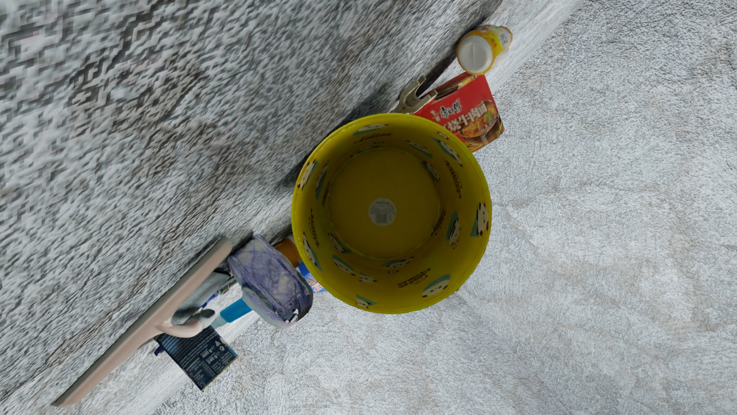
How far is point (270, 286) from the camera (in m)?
0.75
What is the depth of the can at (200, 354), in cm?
82.0
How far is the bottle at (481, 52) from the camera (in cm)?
76.8
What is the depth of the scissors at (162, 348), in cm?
92.8
